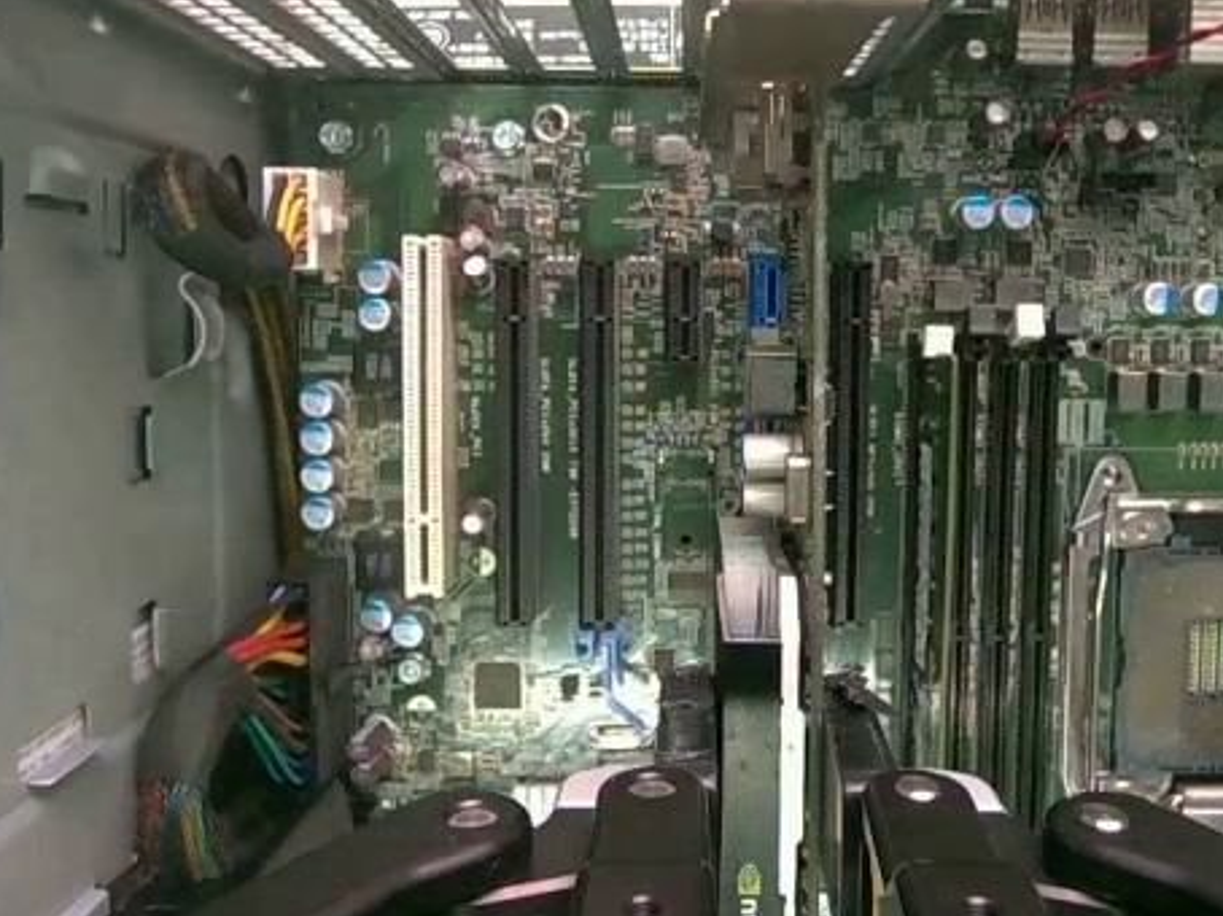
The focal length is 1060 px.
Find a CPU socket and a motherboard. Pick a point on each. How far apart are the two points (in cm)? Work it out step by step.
CPU socket: pixel (1213, 661), depth ≈ 27.0 cm
Motherboard: pixel (588, 227), depth ≈ 26.1 cm
Difference in the image plane ≈ 19.3 cm
Depth difference = 27.0 - 26.1 = 0.9 cm
Total distance = √(difference in the image plane² + depth difference²) = √(19.3² + 0.9²) = 19.3 cm
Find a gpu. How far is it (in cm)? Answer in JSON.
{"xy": [763, 661], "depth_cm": 13.0}
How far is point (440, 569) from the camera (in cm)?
24.9
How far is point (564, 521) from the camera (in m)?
0.26
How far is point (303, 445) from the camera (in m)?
0.26
